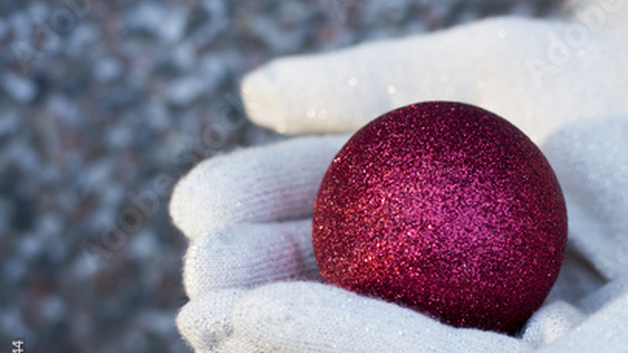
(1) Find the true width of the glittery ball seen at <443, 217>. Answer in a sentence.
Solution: To fit around the glittery ball seen at <443, 217>, the fingers should spread 2.3 in.
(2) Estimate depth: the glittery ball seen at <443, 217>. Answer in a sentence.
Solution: In this image, the depth of the glittery ball seen at <443, 217> is roughly 10.1 in.
